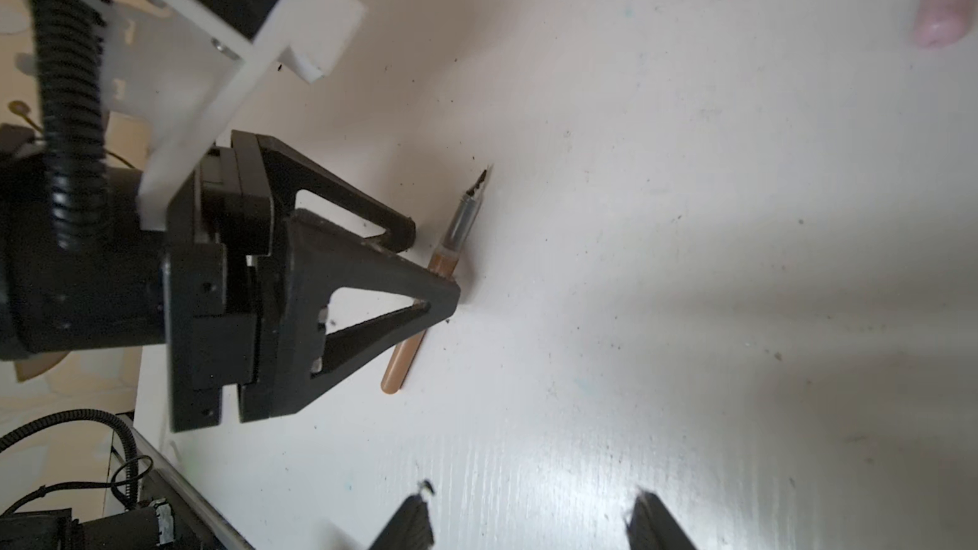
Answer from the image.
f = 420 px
Q1. If this photo were converted to a disparity image with closer points shown lighter, which would be lighter, the brown pen at (446, 255) or the pink pen at (936, 9)?
A1. The pink pen

Q2. Using a depth slice that isolates whichever of the pink pen at (936, 9) and the brown pen at (446, 255) is nearer, would the slice exclude the brown pen at (446, 255)?
A2. Yes

Q3. Would shifting the brown pen at (446, 255) a little to the right in the picture bring it closer to the pink pen at (936, 9) there?
A3. Yes

Q4. To stop the pink pen at (936, 9) from being pushed sideways into the brown pen at (446, 255), which side of the pink pen at (936, 9) should a stopper go on, right or left, as the camera sees it?
A4. Left

